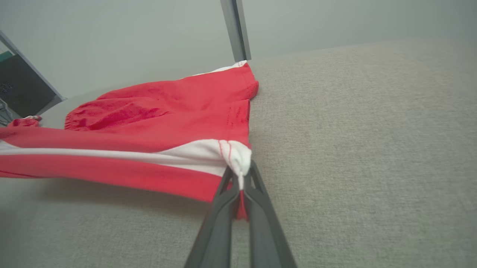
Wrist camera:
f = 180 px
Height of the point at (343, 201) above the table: 0 cm.
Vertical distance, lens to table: 15 cm.
